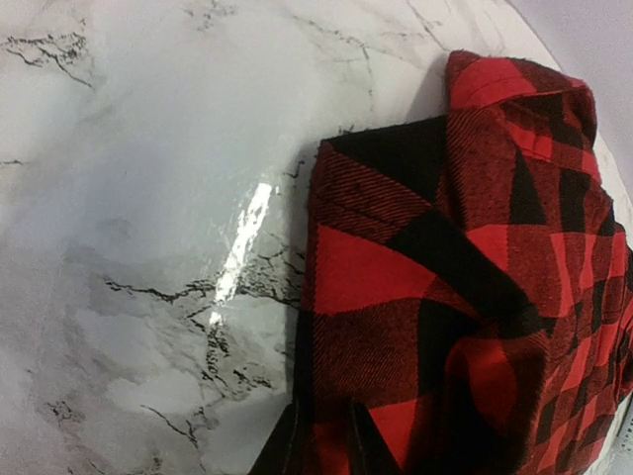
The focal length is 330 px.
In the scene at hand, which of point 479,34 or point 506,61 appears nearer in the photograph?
point 506,61

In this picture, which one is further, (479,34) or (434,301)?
(479,34)

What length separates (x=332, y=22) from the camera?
96mm

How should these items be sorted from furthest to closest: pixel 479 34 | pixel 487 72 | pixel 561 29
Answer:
pixel 561 29 > pixel 479 34 > pixel 487 72

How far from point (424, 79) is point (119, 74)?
10.5cm

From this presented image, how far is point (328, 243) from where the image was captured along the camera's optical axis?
0.286ft

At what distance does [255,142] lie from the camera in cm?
8.8

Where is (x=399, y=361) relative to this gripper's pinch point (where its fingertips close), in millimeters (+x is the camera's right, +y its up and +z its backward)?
(22, 17, -3)

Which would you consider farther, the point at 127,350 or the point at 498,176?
the point at 498,176

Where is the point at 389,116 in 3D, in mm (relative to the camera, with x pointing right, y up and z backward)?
(23, 43, -106)

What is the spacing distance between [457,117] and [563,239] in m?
0.109

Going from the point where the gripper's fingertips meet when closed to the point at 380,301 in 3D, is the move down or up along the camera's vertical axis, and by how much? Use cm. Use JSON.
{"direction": "up", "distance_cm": 3.7}

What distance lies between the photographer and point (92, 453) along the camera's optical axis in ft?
0.227

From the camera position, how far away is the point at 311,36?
9.3 cm

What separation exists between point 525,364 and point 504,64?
100 mm

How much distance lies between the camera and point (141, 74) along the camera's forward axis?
7.3 cm

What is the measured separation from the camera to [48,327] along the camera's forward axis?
6.5cm

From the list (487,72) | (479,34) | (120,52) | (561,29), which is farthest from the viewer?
(561,29)

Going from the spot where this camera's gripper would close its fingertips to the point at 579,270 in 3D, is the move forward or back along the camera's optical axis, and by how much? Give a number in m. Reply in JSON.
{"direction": "forward", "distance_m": 0.060}

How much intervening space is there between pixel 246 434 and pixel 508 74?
14.8 centimetres

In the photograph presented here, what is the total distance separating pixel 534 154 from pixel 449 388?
112mm

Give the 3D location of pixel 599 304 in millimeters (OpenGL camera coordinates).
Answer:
(220, -48, -199)

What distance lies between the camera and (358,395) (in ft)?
0.305

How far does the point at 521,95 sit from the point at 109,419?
16.7cm

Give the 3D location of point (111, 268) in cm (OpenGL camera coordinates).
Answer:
(-5.4, -0.6, -7.3)

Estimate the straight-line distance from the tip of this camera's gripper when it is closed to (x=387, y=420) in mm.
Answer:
21

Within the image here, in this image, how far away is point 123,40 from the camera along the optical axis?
0.226 ft
